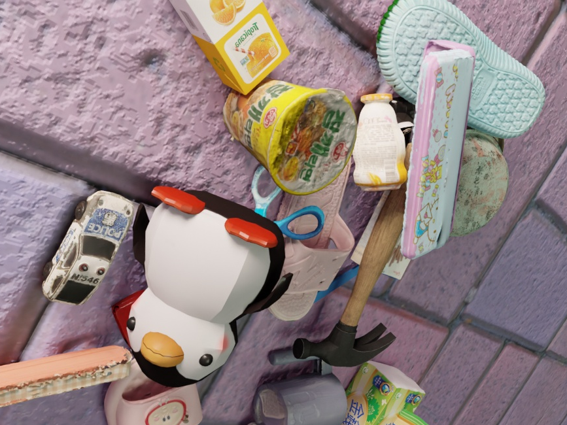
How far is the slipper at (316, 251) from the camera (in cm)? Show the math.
Edge pixels: (351, 160), (279, 319)
Real span across the line of sight: about 20.4 cm
Span in pixels = sqrt((351 - 279)^2 + (319 - 160)^2) = 175 px
Focal length: about 600 px
Depth = focal length * real span / span in pixels = 600 * 20.4 / 175 = 69.9 cm
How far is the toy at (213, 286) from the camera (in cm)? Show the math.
Edge pixels: (175, 187), (175, 388)
Real span across the line of sight: about 19.5 cm
Span in pixels = 388 - 187 = 201 px
Depth = focal length * real span / span in pixels = 600 * 19.5 / 201 = 58.2 cm
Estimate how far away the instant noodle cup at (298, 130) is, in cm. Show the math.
Edge pixels: (224, 123), (357, 123)
Real span across the line of sight: about 12.5 cm
Span in pixels = 357 - 224 = 133 px
Depth = focal length * real span / span in pixels = 600 * 12.5 / 133 = 56.4 cm
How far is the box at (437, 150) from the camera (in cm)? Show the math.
Edge pixels: (450, 40), (423, 255)
Real span across the line of sight: about 22.9 cm
Span in pixels = sqrt((450 - 423)^2 + (255 - 40)^2) = 217 px
Depth = focal length * real span / span in pixels = 600 * 22.9 / 217 = 63.3 cm
